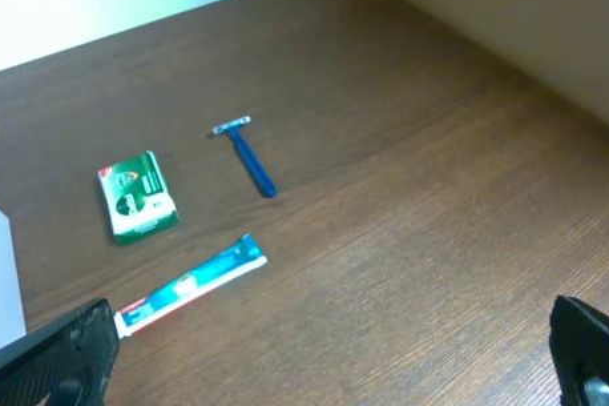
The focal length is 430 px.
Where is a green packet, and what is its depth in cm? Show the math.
Position in the image: (141, 205)
Endpoints: (108, 209), (166, 186)
Size in pixels = √((166 - 108)² + (209 - 186)²) = 62 px
True size ≈ 5.6 cm
Depth = focal length · true size / size in pixels = 430 · 5.6 / 62 = 38.8 cm
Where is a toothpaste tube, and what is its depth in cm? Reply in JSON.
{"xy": [241, 258], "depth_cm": 38.3}
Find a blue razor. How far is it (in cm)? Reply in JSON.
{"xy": [229, 127], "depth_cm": 50.0}
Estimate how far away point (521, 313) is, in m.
0.356
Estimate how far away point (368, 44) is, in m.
0.624
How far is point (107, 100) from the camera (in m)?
0.550
